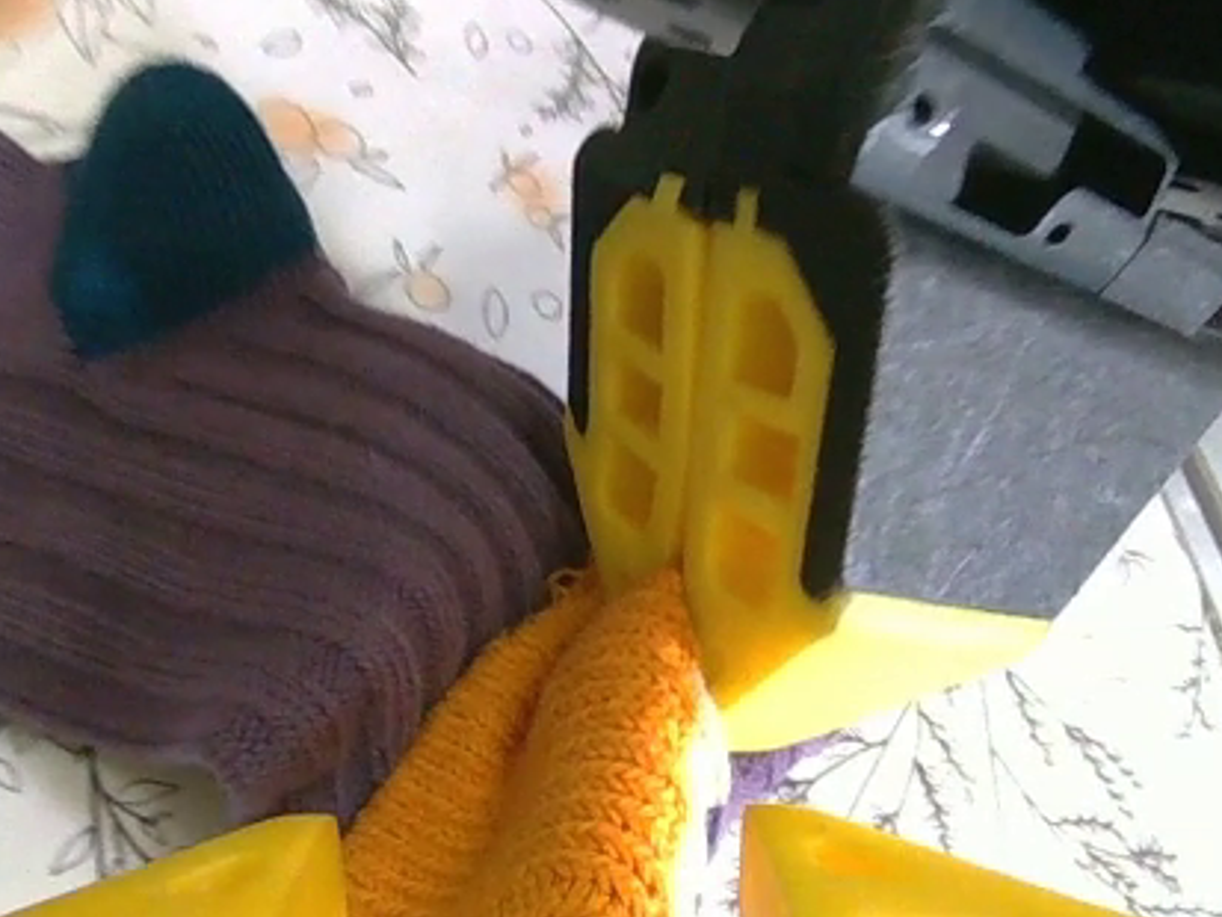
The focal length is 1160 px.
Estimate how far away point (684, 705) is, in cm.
12.0
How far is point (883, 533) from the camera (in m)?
0.108
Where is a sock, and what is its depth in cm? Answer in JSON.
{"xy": [525, 865], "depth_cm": 10.8}
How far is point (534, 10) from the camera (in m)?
0.265
